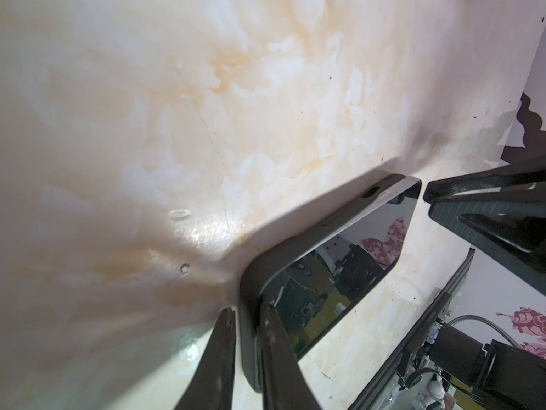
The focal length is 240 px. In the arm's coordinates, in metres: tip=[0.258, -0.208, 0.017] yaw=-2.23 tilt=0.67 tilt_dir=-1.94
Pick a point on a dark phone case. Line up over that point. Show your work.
Dark phone case: at (249, 309)
Where the gripper would land: (244, 324)
Offset right in the image ≈ 0.002 m
Offset up in the image ≈ 0.007 m
Image right, in the arm's axes = (cos(yaw), sin(yaw)) = (cos(-2.23), sin(-2.23)) = (-0.612, -0.790)
Image up, in the arm's axes = (-sin(yaw), cos(yaw)) = (0.790, -0.612)
Move = offset right × image right + offset up × image up = 0.002 × (-0.612, -0.790) + 0.007 × (0.790, -0.612) = (0.004, -0.006) m
Goal = tip + move = (0.258, -0.208) + (0.004, -0.006) = (0.262, -0.214) m
Length of the move = √(0.004² + (-0.006)²) = 0.007 m
Lined up before moving (within 0.02 m)? 0.007 < 0.02, so yes
